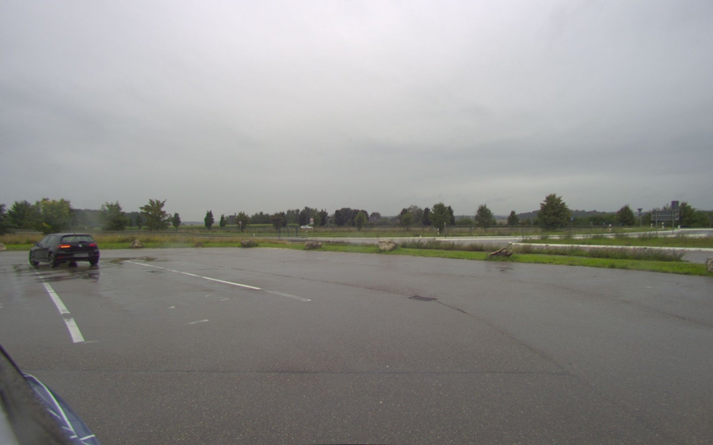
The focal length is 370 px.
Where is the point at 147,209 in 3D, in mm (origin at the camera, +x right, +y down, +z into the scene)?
(-40538, -2222, 73855)

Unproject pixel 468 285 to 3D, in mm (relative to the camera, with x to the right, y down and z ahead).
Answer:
(2664, 1426, 8432)

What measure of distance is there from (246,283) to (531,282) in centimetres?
712

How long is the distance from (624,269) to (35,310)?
13.7 m

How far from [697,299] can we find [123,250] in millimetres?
31813

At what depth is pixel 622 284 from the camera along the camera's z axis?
25.4 feet

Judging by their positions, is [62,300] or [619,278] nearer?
[62,300]

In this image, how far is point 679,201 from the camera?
36.5 metres

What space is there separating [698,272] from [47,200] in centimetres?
7417

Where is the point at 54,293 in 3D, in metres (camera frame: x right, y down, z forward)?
(-7.09, 1.68, 8.85)

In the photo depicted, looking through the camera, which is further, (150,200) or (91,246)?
(150,200)

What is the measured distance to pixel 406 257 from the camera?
15658 mm

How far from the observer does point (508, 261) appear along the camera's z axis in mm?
12960

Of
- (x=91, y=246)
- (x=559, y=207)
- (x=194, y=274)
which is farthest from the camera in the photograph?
(x=559, y=207)

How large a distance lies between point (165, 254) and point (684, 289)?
80.7 feet

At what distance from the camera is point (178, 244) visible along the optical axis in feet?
99.6

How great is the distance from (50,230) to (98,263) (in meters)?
51.3

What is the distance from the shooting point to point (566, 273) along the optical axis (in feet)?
32.0

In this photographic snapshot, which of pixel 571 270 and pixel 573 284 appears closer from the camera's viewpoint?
pixel 573 284

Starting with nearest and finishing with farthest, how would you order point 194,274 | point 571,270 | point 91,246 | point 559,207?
point 571,270
point 194,274
point 91,246
point 559,207

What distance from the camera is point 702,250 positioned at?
23.8m

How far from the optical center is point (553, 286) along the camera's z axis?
7.96 m

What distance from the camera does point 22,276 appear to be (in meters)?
13.1
